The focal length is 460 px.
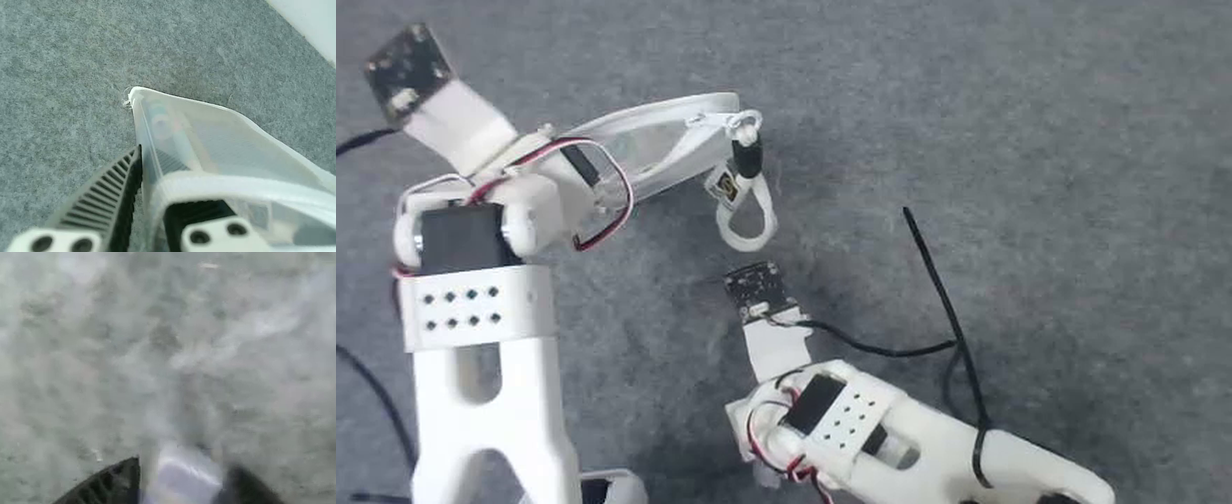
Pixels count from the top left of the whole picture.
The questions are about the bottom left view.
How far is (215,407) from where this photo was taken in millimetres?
118

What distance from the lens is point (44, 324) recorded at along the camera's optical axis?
0.123 m

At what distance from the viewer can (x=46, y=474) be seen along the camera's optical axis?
0.130 metres

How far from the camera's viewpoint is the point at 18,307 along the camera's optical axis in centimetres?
12.3

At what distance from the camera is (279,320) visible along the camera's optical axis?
0.112 metres

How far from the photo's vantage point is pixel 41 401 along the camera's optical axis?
126mm

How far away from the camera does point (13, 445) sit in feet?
0.427

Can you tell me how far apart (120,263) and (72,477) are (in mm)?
60

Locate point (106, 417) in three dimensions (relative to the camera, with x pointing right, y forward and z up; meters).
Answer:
(-0.017, 0.124, -0.011)

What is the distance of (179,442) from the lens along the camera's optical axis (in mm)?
122

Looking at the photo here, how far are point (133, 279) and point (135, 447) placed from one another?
0.146 ft

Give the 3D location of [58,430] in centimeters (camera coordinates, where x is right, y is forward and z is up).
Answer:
(-3.0, 12.7, -1.5)

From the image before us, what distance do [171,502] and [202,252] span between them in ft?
0.207

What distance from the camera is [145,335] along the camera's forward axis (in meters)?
0.119

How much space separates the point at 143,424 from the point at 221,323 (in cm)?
3.4

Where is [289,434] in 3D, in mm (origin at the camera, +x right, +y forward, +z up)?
(31, 115, -14)

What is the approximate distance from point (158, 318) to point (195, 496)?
1.83 inches
